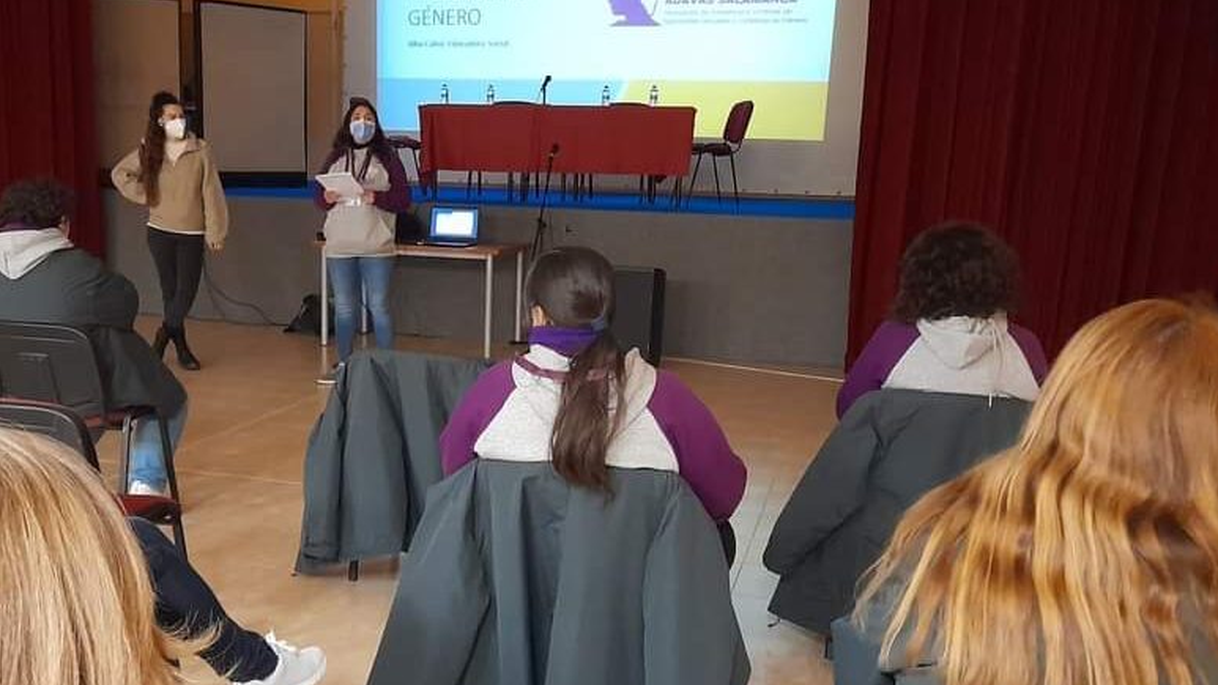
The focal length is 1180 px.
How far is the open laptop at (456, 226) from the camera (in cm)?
698.0
